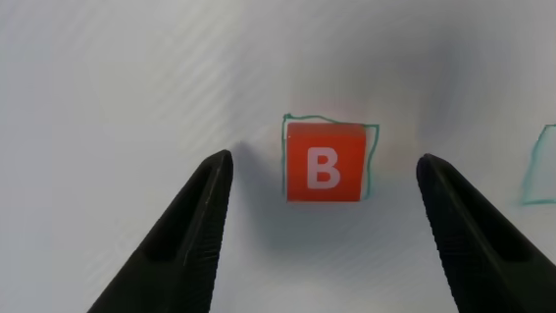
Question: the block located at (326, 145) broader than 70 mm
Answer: No.

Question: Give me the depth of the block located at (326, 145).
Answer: 12.1 cm.

